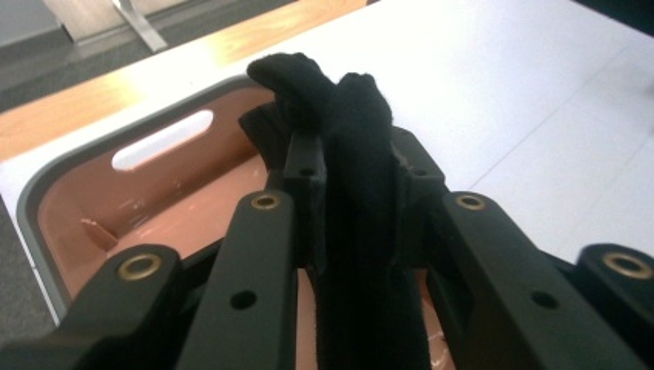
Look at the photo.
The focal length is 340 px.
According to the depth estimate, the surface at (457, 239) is 7cm from the camera.
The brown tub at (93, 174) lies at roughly 24cm from the camera.
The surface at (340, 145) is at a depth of 10cm.
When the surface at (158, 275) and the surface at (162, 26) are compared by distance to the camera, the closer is the surface at (158, 275).
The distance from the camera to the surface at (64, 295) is 18cm.
